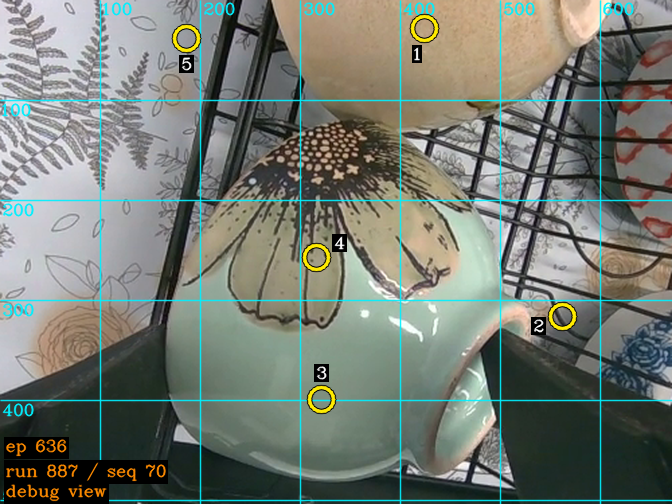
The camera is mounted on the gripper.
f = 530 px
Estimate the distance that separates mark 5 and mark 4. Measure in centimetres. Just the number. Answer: 16.0
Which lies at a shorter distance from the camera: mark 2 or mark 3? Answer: mark 3
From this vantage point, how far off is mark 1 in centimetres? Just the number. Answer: 12.9
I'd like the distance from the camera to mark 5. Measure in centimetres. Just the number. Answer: 23.3
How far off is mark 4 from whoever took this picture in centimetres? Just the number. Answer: 11.8
